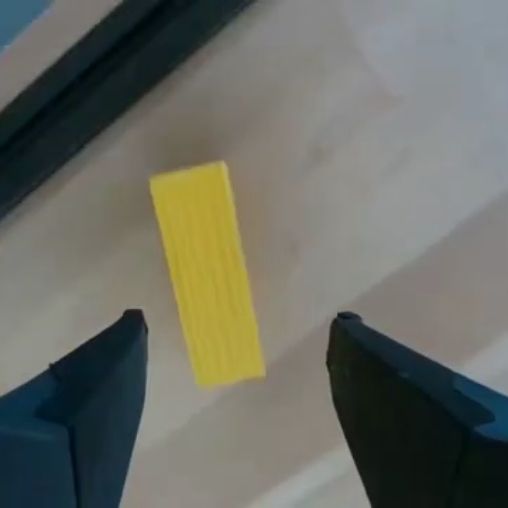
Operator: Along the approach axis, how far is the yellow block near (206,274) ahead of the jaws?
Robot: 3.7 cm ahead.
